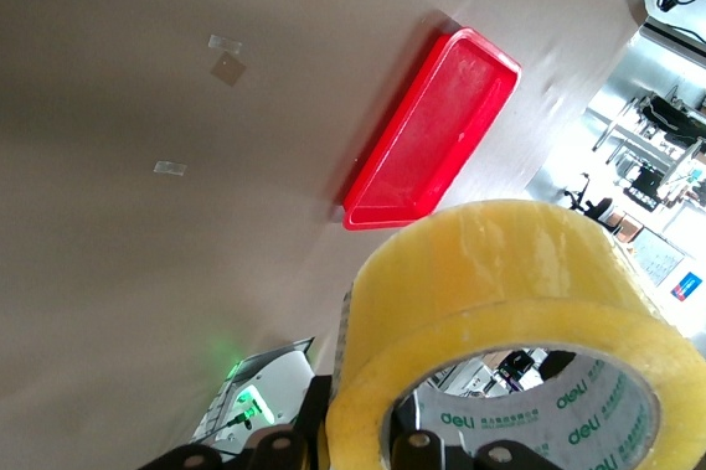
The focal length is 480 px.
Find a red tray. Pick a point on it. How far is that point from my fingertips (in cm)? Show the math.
Where the fingertips would meet: pixel (363, 402), depth ≈ 16.4 cm
Red tray: pixel (465, 82), depth ≈ 77.0 cm
Ahead = object depth - fingertip depth = 77.0 - 16.4 = 60.6 cm
Right of the fingertips ≈ 12.6 cm
Down from the fingertips ≈ -28.4 cm
Straight-line distance = sqrt(ahead^2 + right^2 + down^2) = sqrt(60.6^2 + 12.6^2 + (-28.4)^2) = 68.1 cm
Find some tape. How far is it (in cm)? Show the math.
Position in the image: (490, 277)
Edges: (341, 356), (698, 355)
Apparent size = sqrt((698 - 341)^2 + (356 - 355)^2) = 357 px
Real size ≈ 9.1 cm
Depth = focal length * real size / apparent size = 480 * 9.1 / 357 = 12.2 cm
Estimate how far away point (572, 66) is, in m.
1.058
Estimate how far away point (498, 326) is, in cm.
11.5
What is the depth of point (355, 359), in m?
0.126
